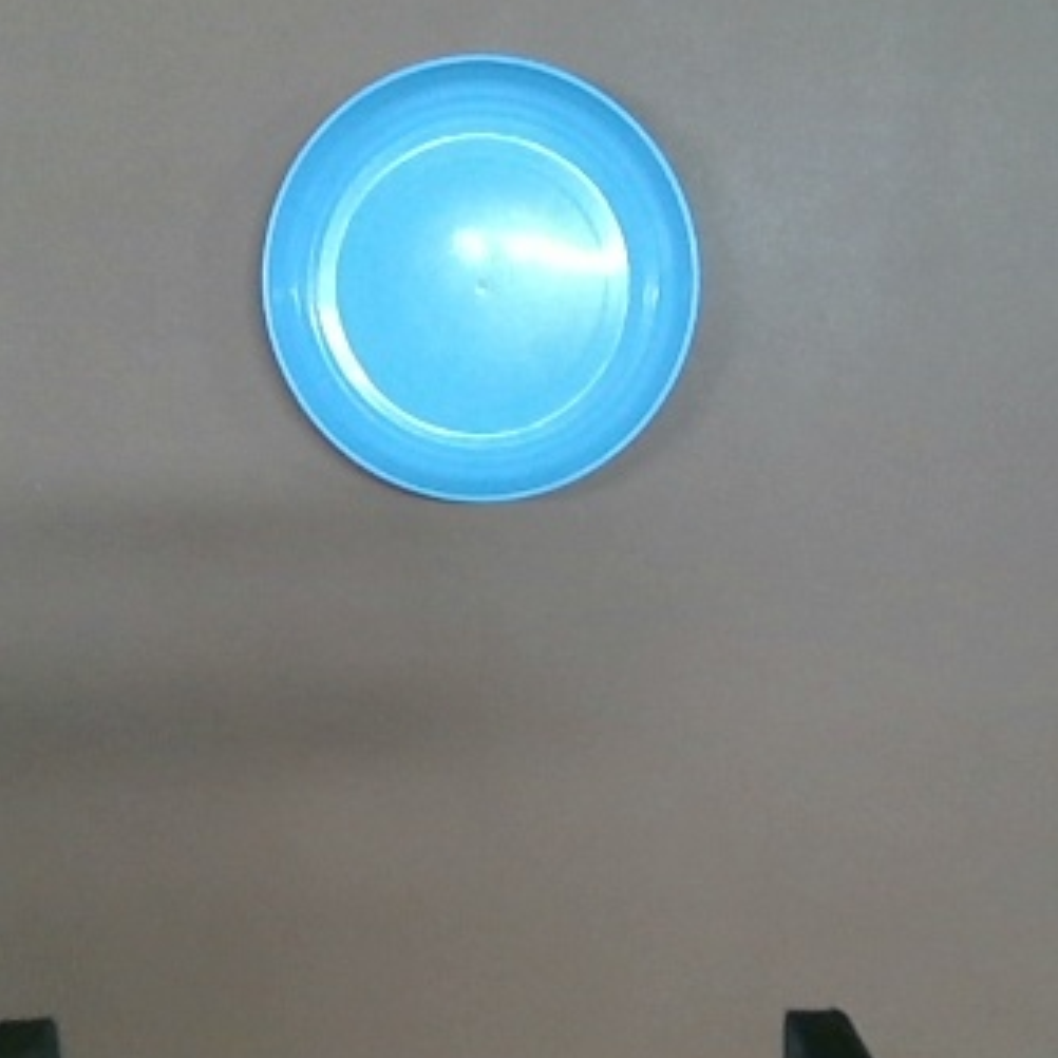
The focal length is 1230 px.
What's the actual width across the blue plate?
A: 19.7 cm
B: 55.1 cm
C: 32.9 cm
A: 19.7 cm
How far away from the viewer does the blue plate sit?
A: 95.9 cm
B: 56.8 cm
C: 33.7 cm
B: 56.8 cm
